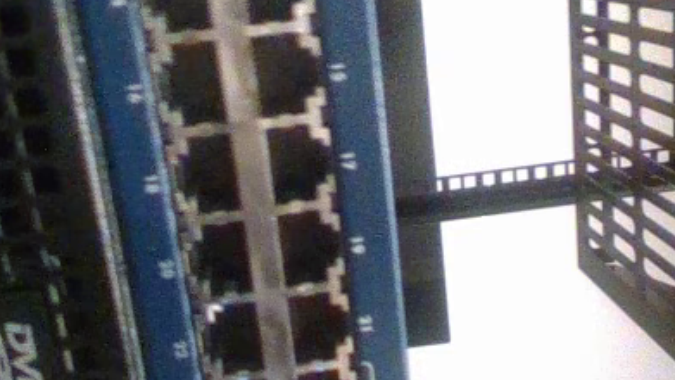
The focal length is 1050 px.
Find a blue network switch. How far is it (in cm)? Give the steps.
Pixel: (227, 6)
Endpoints: (125, 240), (391, 191)
Span in pixels = sqrt((391 - 125)**2 + (240 - 191)**2) = 270 px
Actual span ~ 4.3 cm
Depth = focal length * actual span / span in pixels = 1050 * 4.3 / 270 = 16.7 cm
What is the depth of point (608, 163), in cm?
56.0
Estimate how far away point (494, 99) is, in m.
2.108
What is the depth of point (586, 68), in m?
0.579
